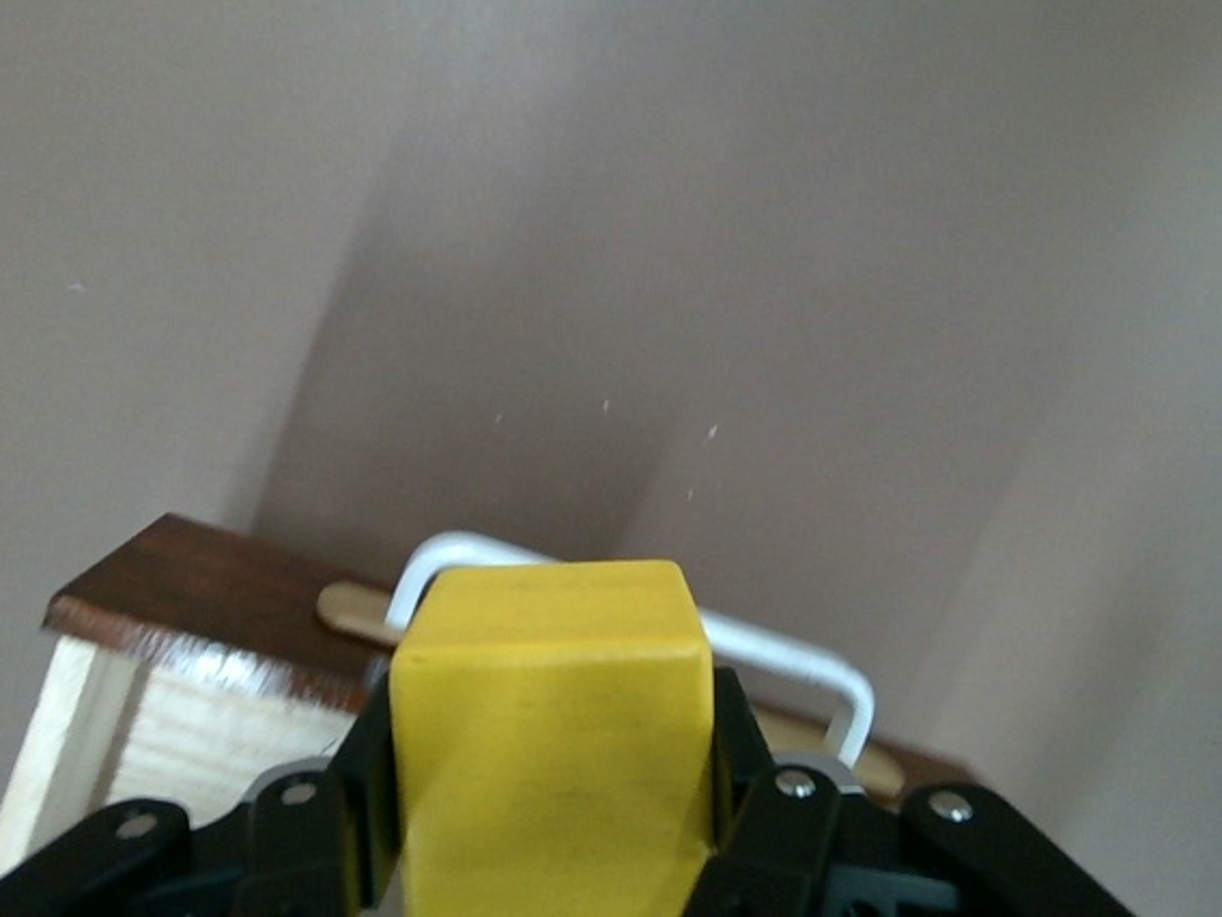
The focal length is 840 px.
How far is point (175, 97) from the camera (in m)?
0.34
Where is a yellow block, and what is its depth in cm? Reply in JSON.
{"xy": [551, 685], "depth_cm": 12.6}
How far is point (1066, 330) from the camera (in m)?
0.42
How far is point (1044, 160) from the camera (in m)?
0.40
